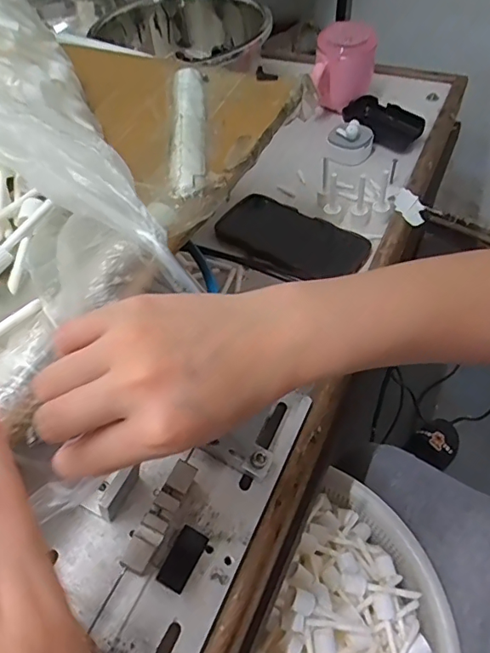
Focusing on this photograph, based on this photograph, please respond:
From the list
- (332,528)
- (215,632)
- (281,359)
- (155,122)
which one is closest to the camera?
(281,359)

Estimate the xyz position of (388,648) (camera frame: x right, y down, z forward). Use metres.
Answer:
(0.135, 0.303, 0.453)

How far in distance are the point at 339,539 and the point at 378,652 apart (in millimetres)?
103

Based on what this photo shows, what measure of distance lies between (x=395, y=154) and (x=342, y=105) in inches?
4.87

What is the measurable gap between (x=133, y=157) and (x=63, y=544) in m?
0.296

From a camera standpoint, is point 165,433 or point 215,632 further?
point 215,632

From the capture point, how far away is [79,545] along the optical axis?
0.312 metres

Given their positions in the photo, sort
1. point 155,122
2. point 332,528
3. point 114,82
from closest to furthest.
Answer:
1. point 155,122
2. point 114,82
3. point 332,528

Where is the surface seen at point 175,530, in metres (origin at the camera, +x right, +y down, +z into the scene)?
(-0.047, 0.139, 0.328)

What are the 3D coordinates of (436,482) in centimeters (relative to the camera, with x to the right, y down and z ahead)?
(22.3, 18.1, 55.8)

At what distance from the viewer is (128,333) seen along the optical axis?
0.203 meters

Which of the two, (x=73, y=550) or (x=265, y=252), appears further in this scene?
(x=265, y=252)

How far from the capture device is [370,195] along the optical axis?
0.584 m

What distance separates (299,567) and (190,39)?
744 mm

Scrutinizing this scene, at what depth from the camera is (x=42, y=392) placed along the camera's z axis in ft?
0.674

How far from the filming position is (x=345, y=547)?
51.0 cm

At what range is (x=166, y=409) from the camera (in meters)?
0.193

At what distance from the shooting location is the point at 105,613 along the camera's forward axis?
0.298 metres

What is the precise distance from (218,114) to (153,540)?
339 millimetres

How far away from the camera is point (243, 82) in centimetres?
44.0

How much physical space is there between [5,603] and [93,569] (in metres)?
0.191

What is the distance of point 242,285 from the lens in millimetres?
513

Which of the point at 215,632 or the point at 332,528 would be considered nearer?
the point at 215,632
